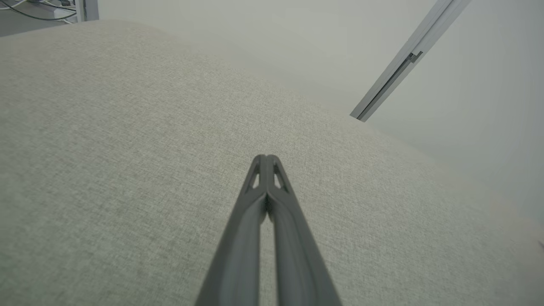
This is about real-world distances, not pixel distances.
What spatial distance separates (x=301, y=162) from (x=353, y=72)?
51.7cm

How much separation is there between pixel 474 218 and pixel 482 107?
51.6 cm

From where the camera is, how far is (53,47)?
0.239m

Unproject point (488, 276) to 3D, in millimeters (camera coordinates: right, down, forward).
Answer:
(253, 154, 225)

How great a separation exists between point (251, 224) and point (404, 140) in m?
0.828

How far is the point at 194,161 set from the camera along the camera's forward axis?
0.190 m

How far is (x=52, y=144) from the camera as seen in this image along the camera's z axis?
15.4 centimetres

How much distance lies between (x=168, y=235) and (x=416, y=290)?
0.715 ft

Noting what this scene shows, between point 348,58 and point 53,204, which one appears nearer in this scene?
point 53,204

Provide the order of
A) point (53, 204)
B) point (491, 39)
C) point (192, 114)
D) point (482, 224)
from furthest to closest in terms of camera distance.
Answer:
1. point (491, 39)
2. point (482, 224)
3. point (192, 114)
4. point (53, 204)

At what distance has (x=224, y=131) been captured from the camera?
9.10 inches

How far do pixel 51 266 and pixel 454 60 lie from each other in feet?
2.760

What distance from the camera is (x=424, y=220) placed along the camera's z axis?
25.0cm

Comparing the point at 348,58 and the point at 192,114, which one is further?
the point at 348,58

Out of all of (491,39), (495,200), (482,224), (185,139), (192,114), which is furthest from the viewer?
(491,39)

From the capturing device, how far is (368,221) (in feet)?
0.705

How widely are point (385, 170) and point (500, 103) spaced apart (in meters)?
0.622

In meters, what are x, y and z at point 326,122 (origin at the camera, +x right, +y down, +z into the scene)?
(0.089, -0.039, 0.346)

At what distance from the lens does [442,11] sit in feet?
1.674

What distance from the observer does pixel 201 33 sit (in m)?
0.664

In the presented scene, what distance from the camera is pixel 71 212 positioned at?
130 mm

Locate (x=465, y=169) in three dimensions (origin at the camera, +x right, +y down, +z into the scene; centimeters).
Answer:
(70.7, 9.1, 74.1)

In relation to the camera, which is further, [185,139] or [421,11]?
[421,11]
